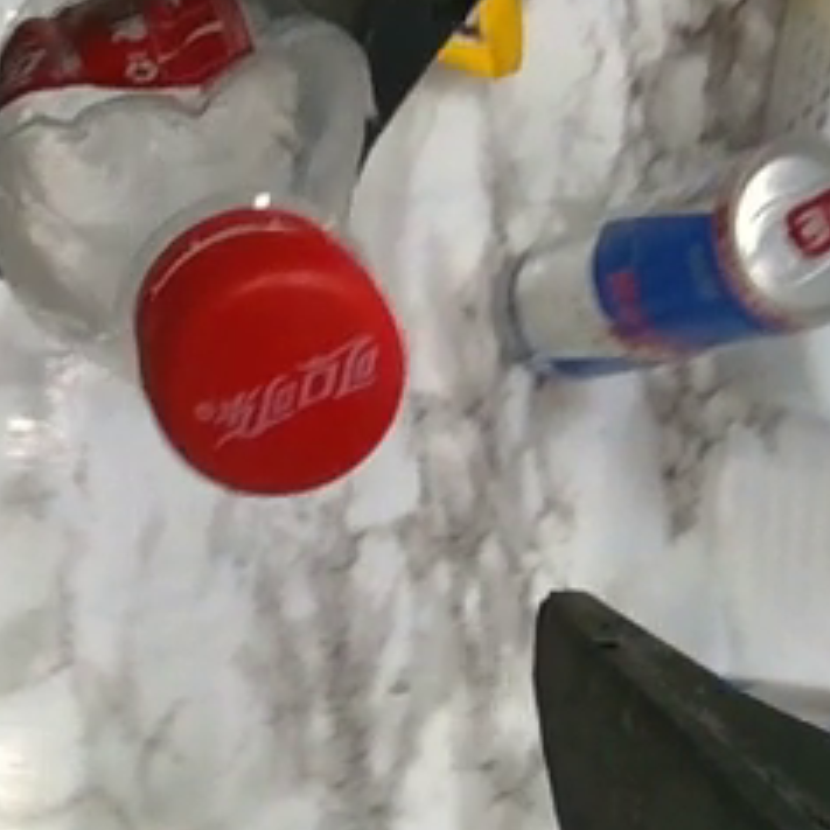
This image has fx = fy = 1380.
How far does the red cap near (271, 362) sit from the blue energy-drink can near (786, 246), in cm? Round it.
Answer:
26
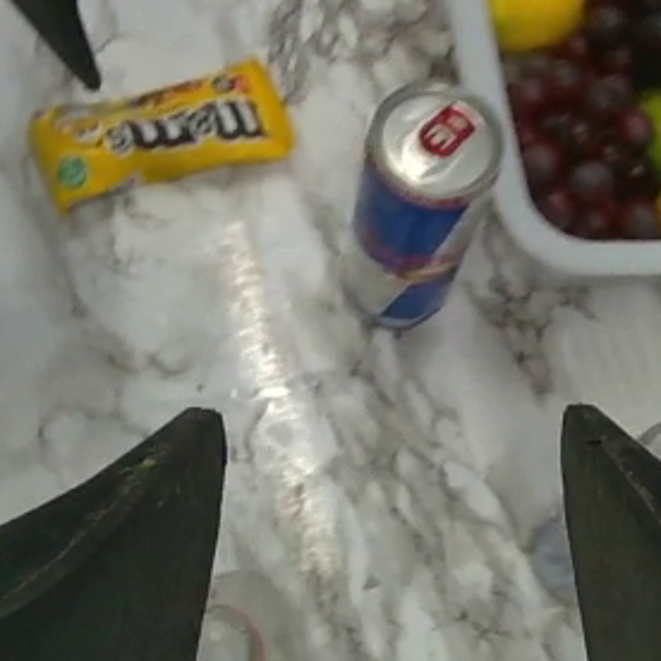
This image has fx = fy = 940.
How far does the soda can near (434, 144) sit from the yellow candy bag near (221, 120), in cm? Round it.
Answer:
16
